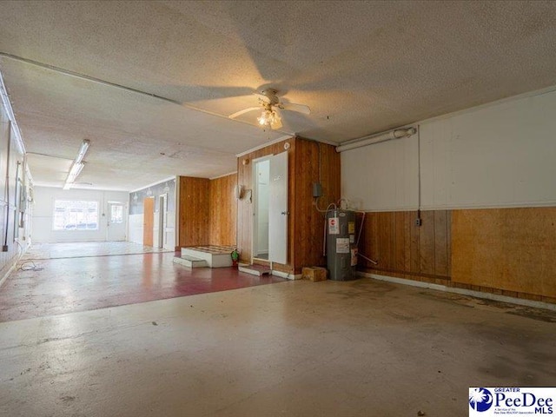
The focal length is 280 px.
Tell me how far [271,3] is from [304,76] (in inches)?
42.8

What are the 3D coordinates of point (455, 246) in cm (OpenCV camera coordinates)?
(253, 54, 398)

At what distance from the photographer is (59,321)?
2674 millimetres

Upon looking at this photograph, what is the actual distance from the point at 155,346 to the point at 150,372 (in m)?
0.40

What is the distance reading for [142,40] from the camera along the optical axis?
8.05ft

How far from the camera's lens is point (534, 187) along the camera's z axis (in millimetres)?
3359

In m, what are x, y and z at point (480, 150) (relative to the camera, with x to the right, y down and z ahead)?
(2.77, -0.79, 3.82)

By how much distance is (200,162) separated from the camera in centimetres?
764

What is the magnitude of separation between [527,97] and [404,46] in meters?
2.14

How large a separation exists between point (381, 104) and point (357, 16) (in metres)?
1.83

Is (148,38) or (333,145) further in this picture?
(333,145)

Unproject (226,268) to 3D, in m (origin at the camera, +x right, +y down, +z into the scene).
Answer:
(-1.13, 1.32, 6.11)

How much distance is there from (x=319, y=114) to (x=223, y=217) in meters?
6.31

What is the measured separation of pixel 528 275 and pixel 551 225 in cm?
63

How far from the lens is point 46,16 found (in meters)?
2.17

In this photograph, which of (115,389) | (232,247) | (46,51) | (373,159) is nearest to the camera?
(115,389)

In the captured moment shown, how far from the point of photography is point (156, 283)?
4441 millimetres

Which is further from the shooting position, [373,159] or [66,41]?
[373,159]

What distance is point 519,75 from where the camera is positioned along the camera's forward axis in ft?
9.92

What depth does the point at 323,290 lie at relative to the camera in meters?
4.05

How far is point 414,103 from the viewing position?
377 centimetres

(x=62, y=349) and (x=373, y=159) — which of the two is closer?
(x=62, y=349)

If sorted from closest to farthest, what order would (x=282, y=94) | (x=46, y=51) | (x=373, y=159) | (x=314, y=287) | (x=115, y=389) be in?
(x=115, y=389) < (x=46, y=51) < (x=282, y=94) < (x=314, y=287) < (x=373, y=159)
